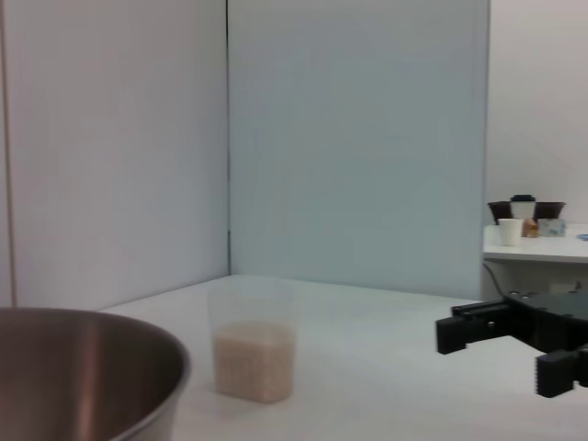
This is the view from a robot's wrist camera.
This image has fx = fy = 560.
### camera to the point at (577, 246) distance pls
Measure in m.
Roughly 1.627 m.

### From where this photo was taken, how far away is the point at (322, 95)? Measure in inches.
Maybe 32.2 in.

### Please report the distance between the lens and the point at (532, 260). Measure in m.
I'd estimate 1.509 m.

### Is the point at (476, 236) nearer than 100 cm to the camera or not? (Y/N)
Y

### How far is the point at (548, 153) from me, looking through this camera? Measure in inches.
Somewhere near 90.6 in.

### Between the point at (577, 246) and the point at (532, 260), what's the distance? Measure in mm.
Roughly 217 mm in a straight line.

